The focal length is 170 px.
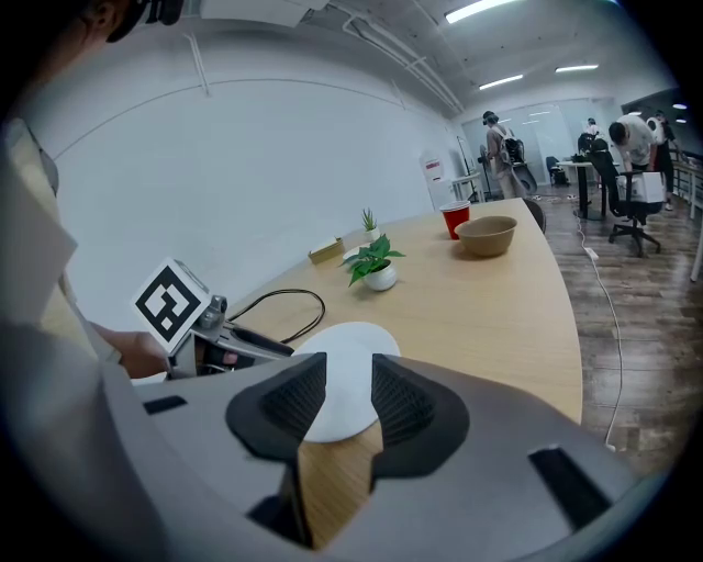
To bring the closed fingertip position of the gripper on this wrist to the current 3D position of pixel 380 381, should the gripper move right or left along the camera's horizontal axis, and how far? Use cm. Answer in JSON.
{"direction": "right", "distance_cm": 2.6}

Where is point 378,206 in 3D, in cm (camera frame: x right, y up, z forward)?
(25.2, 63.7, 145.9)

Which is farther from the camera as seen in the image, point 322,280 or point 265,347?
point 322,280

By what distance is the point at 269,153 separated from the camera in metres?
0.832

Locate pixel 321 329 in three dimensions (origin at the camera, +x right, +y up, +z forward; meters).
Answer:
(-0.052, -0.094, 0.274)

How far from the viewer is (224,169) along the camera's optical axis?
2.236ft

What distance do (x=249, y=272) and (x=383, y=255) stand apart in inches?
31.71

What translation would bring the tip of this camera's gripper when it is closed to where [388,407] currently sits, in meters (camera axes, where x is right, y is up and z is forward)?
(0.030, -0.028, -0.022)

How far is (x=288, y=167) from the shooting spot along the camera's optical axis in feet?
3.016

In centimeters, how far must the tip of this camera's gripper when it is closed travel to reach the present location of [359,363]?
8.5

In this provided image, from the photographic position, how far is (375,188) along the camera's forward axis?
143.1 centimetres

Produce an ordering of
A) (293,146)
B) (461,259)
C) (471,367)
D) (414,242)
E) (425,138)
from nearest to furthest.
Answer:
1. (471,367)
2. (461,259)
3. (414,242)
4. (293,146)
5. (425,138)

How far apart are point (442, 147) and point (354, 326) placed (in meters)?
4.201

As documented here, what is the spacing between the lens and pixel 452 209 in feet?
1.074

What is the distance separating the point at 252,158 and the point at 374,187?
1.037 meters

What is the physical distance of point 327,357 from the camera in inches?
7.97

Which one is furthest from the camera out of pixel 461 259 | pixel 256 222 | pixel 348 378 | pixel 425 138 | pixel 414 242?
pixel 425 138

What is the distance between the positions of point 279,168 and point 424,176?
211.2 cm

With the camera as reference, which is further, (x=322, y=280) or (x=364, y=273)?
(x=322, y=280)

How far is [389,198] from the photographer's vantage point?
156.9 cm

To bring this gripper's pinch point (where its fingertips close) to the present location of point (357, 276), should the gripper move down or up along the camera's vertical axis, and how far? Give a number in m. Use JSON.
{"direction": "up", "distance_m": 0.052}

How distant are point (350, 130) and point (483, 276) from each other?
67.05 inches

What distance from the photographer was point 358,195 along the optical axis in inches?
51.33

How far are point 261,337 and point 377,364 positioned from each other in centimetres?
19.4

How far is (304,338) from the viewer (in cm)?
26.8

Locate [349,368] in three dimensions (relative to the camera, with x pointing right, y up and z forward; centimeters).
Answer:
(-0.2, -10.7, 17.5)

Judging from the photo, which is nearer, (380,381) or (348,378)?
(380,381)
